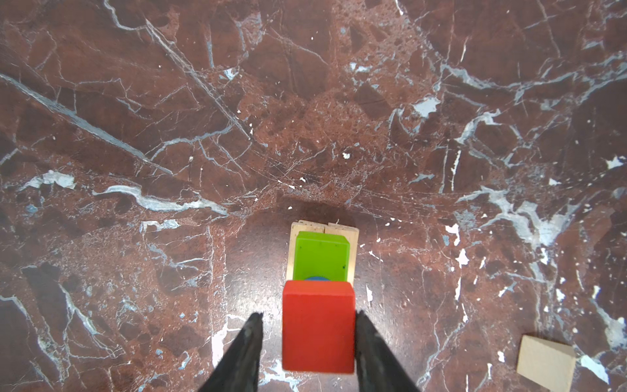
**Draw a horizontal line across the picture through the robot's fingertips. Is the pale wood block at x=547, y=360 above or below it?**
Below.

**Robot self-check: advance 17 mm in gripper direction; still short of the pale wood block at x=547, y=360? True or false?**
True.

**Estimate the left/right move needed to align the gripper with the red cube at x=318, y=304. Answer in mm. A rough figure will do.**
6 right

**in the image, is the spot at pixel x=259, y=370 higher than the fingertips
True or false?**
False.

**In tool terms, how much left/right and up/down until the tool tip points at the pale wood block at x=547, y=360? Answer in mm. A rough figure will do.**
191 right and 95 down

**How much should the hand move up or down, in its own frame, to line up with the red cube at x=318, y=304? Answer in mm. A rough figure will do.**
12 up

